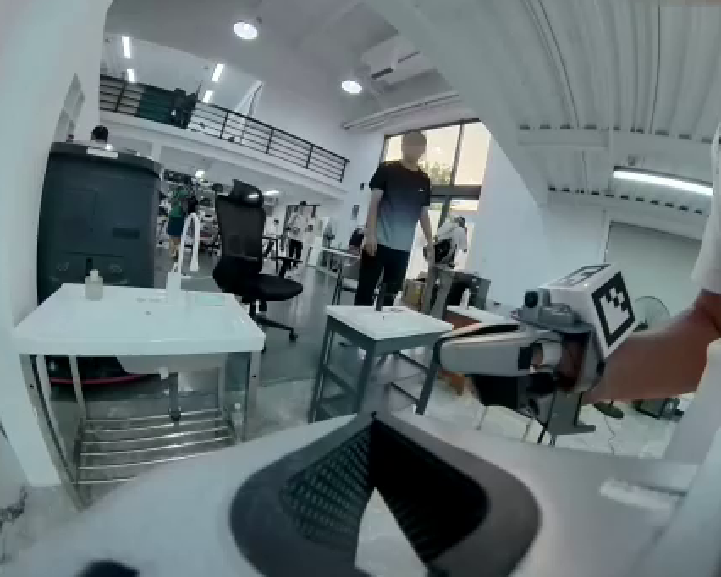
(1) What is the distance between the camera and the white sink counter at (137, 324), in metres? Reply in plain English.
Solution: From the lens, the white sink counter at (137, 324) is about 0.616 m away.
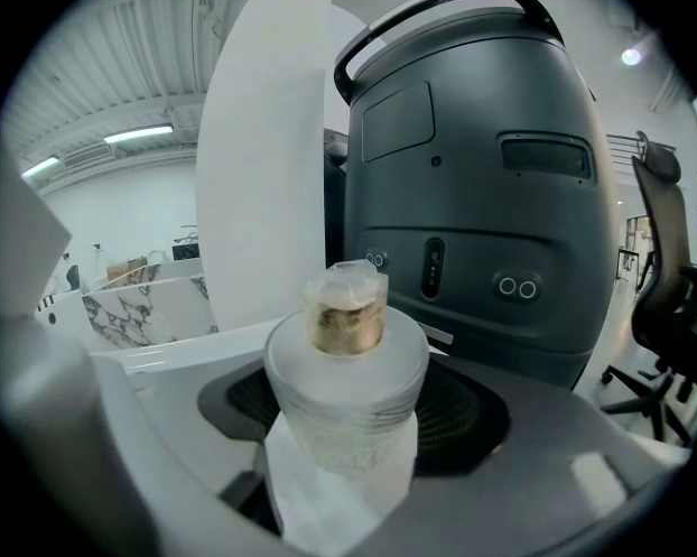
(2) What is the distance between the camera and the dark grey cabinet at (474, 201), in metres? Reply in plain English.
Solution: From the lens, the dark grey cabinet at (474, 201) is about 0.172 m away.
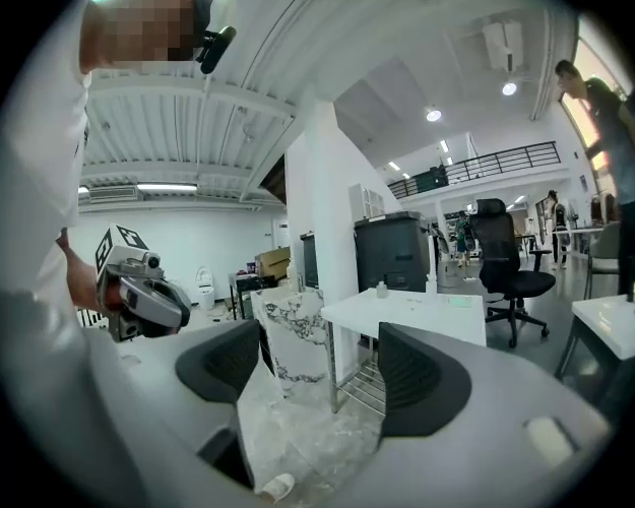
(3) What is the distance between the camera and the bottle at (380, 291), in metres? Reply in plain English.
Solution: From the lens, the bottle at (380, 291) is about 0.906 m away.
